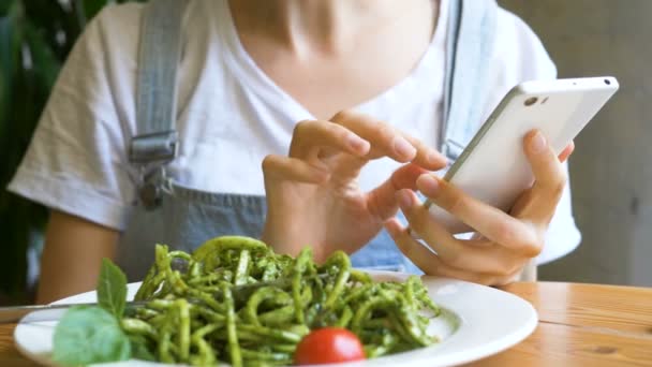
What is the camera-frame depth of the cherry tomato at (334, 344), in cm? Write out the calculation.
Opposite edges: (294, 355), (364, 350)
True size across the line of sight: about 3.4 cm
Size in the image = sqrt((364 - 294)^2 + (355 - 350)^2) = 70 px
Focal length: about 1330 px
Depth = focal length * true size / size in the image = 1330 * 3.4 / 70 = 64.6 cm
